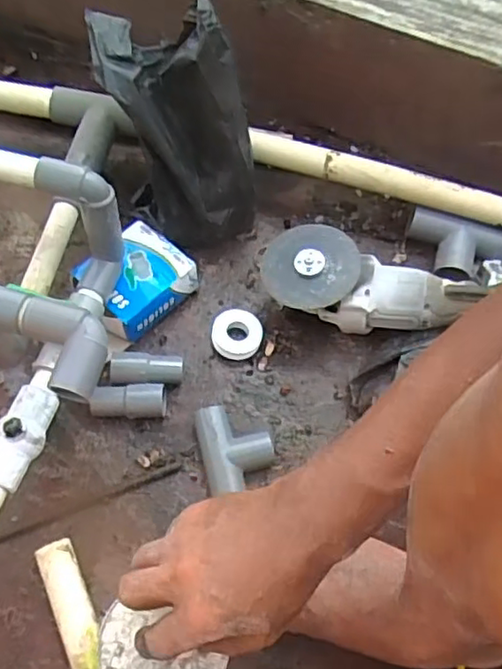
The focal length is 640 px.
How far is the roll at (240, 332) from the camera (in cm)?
68.4
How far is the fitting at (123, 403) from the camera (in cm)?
64.7
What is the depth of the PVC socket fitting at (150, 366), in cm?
66.1
